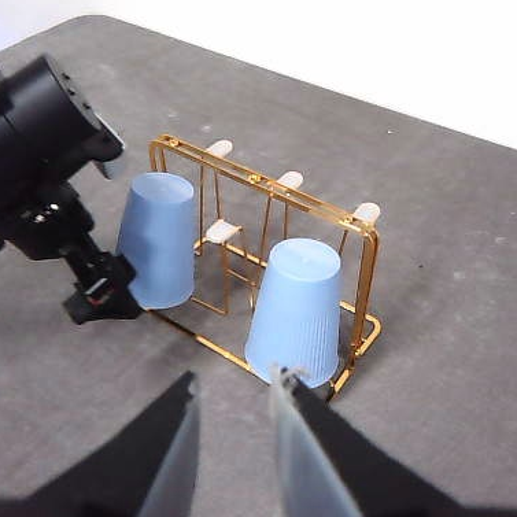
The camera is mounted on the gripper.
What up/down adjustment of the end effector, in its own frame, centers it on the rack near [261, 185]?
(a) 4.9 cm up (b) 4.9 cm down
(b) 4.9 cm down
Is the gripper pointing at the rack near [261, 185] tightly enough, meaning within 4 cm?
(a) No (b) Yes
(a) No
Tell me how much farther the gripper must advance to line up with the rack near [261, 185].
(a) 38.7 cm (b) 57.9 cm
(a) 38.7 cm
